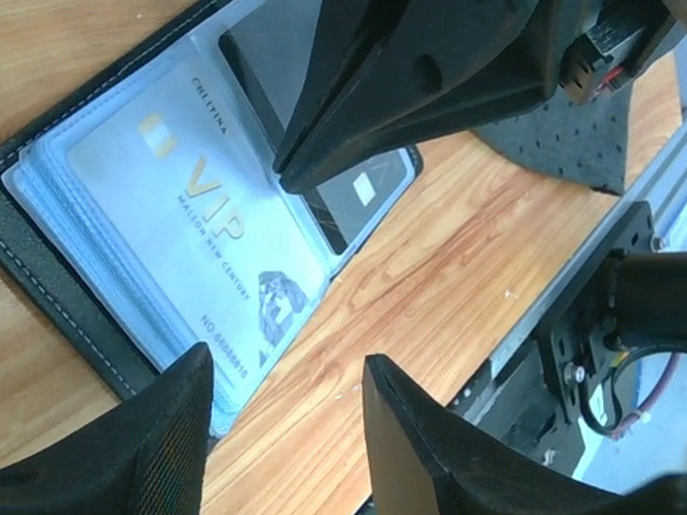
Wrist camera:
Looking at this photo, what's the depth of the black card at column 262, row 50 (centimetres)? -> About 20.3 centimetres.
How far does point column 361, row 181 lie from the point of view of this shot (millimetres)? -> About 239 millimetres.
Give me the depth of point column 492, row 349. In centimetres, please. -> About 33.1 centimetres.
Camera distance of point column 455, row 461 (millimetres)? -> About 84 millimetres.
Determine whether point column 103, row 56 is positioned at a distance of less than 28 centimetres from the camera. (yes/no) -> Yes.
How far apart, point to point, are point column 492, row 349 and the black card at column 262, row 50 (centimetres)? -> About 19.8 centimetres.
